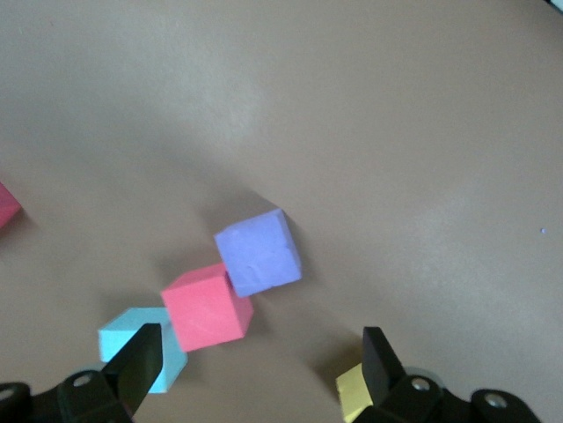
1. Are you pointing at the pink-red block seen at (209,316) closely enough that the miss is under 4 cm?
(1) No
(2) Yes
(1) No
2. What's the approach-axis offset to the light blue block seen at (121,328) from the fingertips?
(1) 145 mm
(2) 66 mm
(1) 145 mm
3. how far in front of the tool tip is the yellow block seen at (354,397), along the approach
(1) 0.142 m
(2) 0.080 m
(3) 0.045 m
(1) 0.142 m
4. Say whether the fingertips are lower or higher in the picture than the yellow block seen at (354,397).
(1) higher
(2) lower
(1) higher
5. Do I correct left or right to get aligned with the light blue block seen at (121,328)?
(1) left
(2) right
(1) left
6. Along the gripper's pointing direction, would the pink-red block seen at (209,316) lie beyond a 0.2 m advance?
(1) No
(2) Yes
(1) No
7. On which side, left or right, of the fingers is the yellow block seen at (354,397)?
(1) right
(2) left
(1) right
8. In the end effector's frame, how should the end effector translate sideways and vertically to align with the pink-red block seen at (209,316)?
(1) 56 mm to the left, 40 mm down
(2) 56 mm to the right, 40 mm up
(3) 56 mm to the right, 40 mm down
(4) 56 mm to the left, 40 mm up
(1) 56 mm to the left, 40 mm down
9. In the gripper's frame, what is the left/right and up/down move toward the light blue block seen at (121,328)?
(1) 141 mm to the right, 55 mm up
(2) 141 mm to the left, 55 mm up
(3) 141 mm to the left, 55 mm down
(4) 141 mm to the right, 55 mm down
(3) 141 mm to the left, 55 mm down
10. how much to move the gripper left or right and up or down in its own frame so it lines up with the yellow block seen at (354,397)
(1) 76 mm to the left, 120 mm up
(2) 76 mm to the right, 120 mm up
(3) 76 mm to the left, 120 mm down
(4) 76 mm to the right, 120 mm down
(4) 76 mm to the right, 120 mm down
